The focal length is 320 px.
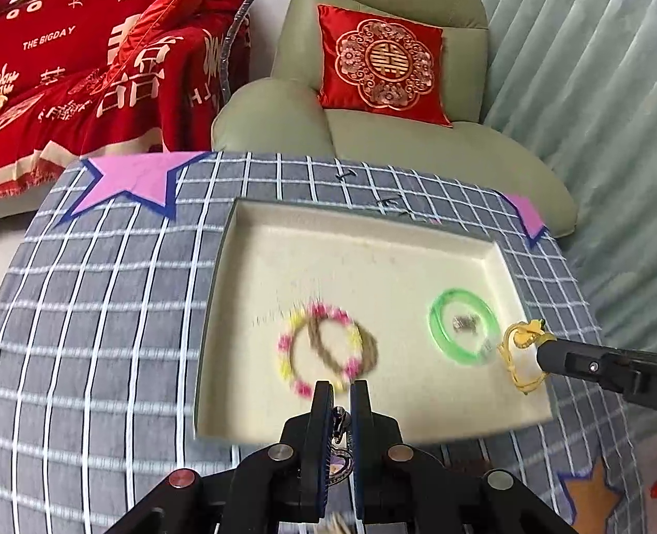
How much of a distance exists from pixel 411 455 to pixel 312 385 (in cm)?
15.4

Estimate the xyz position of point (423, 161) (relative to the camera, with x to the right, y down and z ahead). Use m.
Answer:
(0.223, -0.258, 0.711)

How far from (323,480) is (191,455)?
0.157 metres

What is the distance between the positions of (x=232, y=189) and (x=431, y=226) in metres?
0.221

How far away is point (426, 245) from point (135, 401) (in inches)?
12.44

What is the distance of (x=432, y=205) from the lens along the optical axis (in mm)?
404

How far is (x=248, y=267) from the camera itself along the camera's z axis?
0.277 m

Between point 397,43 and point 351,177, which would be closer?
point 351,177

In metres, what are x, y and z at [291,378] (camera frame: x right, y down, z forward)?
(-0.027, 0.079, 0.216)

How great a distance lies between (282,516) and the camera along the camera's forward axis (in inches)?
2.34

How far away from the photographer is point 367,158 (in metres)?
0.652

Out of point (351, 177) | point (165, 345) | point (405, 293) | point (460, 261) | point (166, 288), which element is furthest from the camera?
point (351, 177)

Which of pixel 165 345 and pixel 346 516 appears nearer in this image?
pixel 346 516

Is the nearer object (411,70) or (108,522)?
(108,522)

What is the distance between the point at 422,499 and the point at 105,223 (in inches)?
14.02

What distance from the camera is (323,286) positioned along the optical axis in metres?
0.280

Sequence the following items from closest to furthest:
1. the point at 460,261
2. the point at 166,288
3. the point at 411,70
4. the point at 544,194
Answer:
the point at 166,288 → the point at 460,261 → the point at 544,194 → the point at 411,70

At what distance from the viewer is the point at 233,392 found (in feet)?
0.675

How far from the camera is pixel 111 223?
0.279m

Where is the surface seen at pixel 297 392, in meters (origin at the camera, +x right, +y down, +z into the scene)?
(-0.023, 0.088, 0.213)

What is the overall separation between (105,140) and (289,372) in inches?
30.91

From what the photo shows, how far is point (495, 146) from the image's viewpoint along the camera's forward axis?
87.2 cm

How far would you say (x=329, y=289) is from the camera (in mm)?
280
